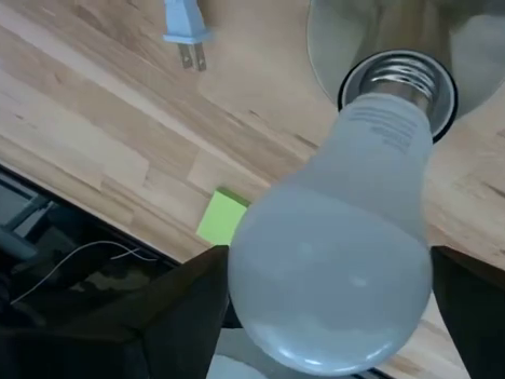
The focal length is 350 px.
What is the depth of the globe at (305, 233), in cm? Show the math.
Actual size ≈ 4.8 cm
Edge pixels: (235, 233), (424, 233)
Apparent size = 424 − 235 = 189 px
Distance = focal length × actual size ÷ apparent size = 350 × 4.8 ÷ 189 = 8.9 cm
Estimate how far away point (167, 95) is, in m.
0.243
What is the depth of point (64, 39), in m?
0.236
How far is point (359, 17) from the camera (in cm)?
17.4
